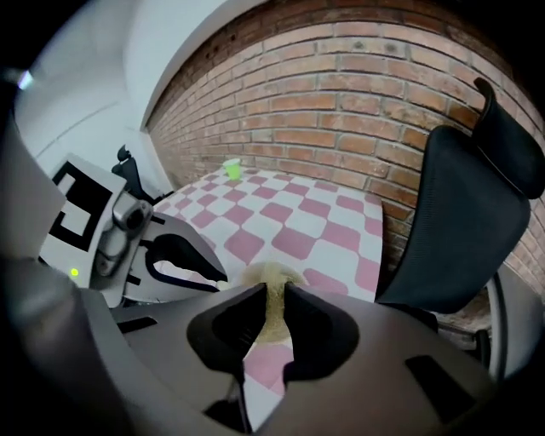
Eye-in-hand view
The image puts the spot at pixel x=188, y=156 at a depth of 99 cm.
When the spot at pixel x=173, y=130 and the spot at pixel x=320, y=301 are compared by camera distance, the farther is the spot at pixel x=173, y=130.
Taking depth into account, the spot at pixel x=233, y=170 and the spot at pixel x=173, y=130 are 111 cm apart.
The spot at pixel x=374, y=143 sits 29 cm from the camera.
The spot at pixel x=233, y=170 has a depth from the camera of 53 cm.
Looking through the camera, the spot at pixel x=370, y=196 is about 38 cm away.
